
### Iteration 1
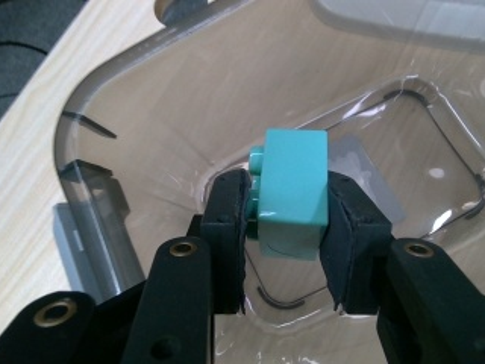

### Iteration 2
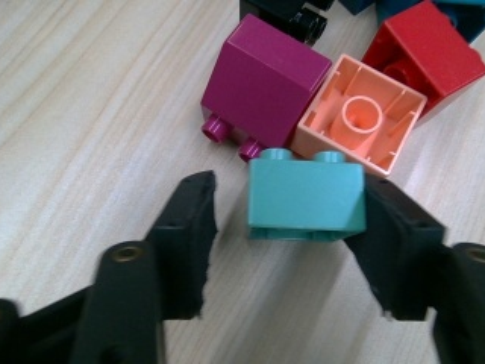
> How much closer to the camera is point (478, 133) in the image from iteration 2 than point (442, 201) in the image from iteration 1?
4 inches
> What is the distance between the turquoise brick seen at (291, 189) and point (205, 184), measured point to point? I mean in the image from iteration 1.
approximately 6 inches
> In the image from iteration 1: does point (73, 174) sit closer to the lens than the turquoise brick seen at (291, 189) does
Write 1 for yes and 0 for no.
0
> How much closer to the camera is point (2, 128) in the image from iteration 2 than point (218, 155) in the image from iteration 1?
5 inches
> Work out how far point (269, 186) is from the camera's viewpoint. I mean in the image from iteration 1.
approximately 4 inches
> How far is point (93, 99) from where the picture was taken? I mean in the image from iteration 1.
approximately 5 inches
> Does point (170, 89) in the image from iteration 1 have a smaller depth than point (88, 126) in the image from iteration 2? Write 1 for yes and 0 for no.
0
